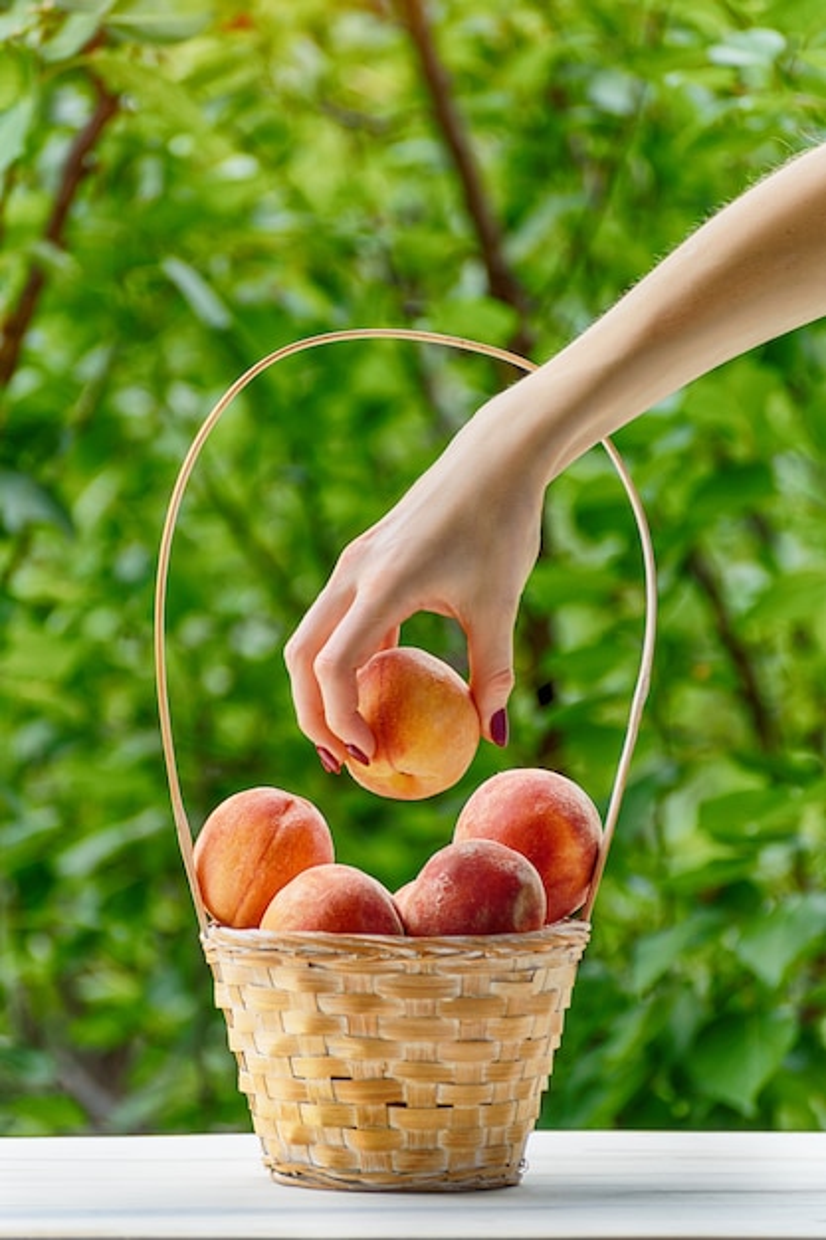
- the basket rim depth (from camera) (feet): 4.1
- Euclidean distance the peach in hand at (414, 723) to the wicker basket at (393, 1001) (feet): 0.4
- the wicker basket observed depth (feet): 4.1
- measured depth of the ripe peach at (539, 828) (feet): 4.4
